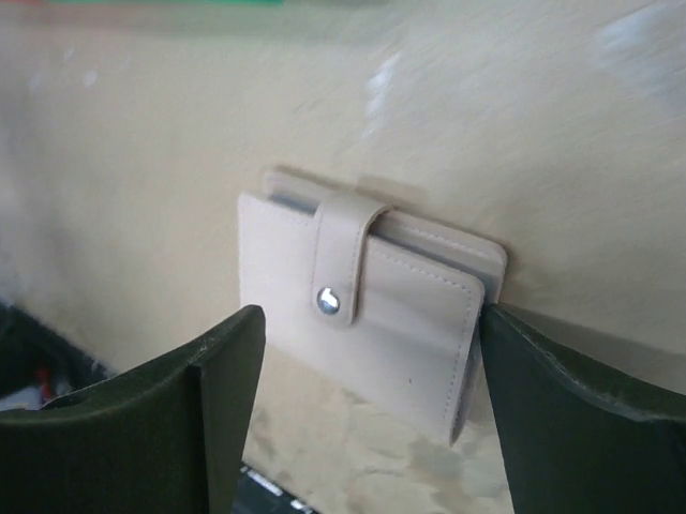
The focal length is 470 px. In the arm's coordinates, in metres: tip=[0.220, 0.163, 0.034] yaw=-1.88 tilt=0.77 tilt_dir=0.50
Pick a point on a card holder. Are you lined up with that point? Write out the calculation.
Card holder: pixel (372, 283)
Spot straight below the gripper: (387, 301)
Offset right in the picture ≈ -0.006 m
Offset up in the picture ≈ 0.004 m
Picture right, in the arm's axes = (cos(yaw), sin(yaw)) = (cos(-1.88), sin(-1.88)) = (-0.304, -0.953)
Picture up, in the arm's axes = (-sin(yaw), cos(yaw)) = (0.953, -0.304)
Move = offset right × picture right + offset up × picture up = -0.006 × (-0.304, -0.953) + 0.004 × (0.953, -0.304) = (0.006, 0.005) m
New position = tip + move = (0.220, 0.163) + (0.006, 0.005) = (0.226, 0.168) m
Length of the move = √(0.006² + 0.005²) = 0.008 m
Lined up (within 0.02 m)? 0.008 < 0.02, so yes
